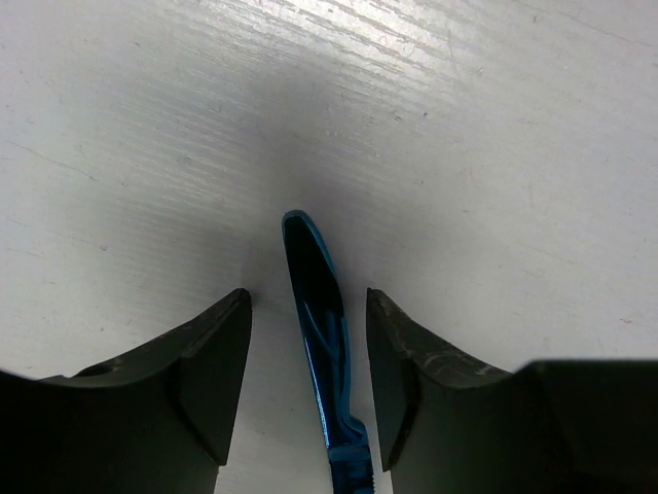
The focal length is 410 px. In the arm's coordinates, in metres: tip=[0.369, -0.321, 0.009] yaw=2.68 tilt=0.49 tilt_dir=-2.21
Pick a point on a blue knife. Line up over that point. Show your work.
Blue knife: at (319, 301)
Where the gripper would land: (306, 296)
Gap right in the image: about 0.004 m
Gap up in the image: about 0.000 m
Image right, in the arm's axes = (cos(yaw), sin(yaw)) = (cos(2.68), sin(2.68)) = (-0.895, 0.445)
Image up, in the arm's axes = (-sin(yaw), cos(yaw)) = (-0.445, -0.895)
Move = gap right * image right + gap up * image up = 0.004 * (-0.895, 0.445) + 0.000 * (-0.445, -0.895) = (-0.004, 0.002) m
Goal = tip + move = (0.369, -0.321) + (-0.004, 0.002) = (0.365, -0.319) m
Length of the move = sqrt((-0.004)^2 + 0.002^2) = 0.004 m
Lined up to begin with (within 0.02 m)? 0.004 < 0.02, so yes
